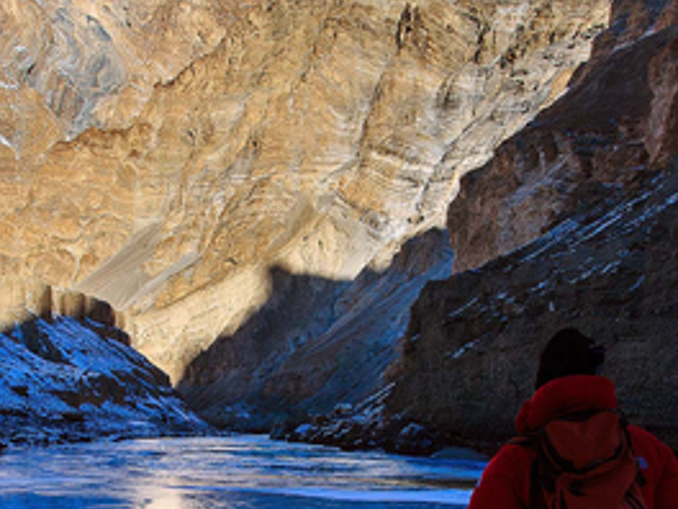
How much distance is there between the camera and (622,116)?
4716cm

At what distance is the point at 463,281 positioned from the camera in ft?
123

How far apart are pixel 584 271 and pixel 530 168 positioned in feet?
67.8

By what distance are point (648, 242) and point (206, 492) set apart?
15.7 metres

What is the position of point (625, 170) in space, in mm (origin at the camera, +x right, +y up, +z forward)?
(14246, 3683, 44319)

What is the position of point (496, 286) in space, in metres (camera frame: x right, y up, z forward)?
(6.41, -1.69, 34.86)

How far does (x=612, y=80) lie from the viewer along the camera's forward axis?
4978cm

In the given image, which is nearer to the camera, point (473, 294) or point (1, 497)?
point (1, 497)

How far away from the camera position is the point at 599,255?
29.6 metres

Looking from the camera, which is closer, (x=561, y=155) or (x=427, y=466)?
(x=427, y=466)

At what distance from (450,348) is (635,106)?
19.9 metres

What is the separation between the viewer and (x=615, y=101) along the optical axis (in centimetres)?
4834

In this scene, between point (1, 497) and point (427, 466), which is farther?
point (427, 466)

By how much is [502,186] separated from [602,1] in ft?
144

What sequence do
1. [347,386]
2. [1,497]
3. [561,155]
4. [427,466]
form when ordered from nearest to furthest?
[1,497]
[427,466]
[561,155]
[347,386]

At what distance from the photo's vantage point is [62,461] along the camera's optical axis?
113 ft

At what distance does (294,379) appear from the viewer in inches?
2856

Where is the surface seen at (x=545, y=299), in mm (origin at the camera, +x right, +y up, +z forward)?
(7227, -1923, 29923)

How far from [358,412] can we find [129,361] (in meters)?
33.7

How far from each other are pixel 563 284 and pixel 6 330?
5623 cm

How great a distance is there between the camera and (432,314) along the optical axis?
38489mm

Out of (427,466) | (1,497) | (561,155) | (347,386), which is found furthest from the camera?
(347,386)

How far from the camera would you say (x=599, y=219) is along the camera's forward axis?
33.5 meters
